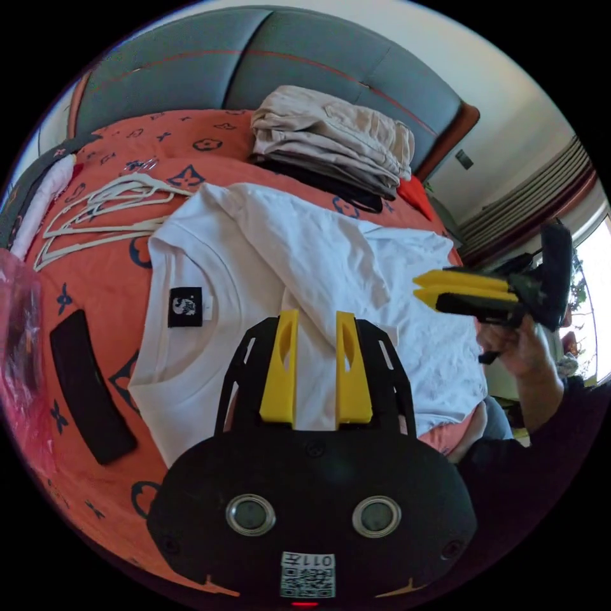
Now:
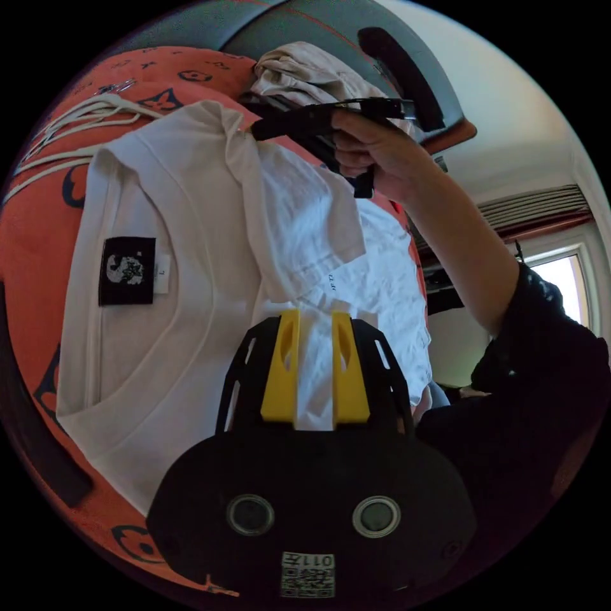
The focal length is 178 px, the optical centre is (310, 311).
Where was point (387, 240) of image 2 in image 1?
[415, 253]
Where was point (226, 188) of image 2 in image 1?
[248, 243]
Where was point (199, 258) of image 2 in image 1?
[232, 296]
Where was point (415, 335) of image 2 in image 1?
[461, 346]
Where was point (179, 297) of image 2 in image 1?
[219, 321]
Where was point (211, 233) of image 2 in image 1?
[239, 278]
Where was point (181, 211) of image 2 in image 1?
[217, 266]
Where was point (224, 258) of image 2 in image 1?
[250, 294]
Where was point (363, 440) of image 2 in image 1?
on the gripper
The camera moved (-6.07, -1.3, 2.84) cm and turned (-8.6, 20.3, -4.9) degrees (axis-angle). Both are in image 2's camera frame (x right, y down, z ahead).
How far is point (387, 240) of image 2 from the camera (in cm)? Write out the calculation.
In image 1: (415, 253)
Lens distortion: too large to triangulate
Depth ≈ 40.3 cm
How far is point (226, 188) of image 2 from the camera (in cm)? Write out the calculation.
In image 1: (248, 243)
Lens distortion: too large to triangulate
Depth ≈ 13.1 cm
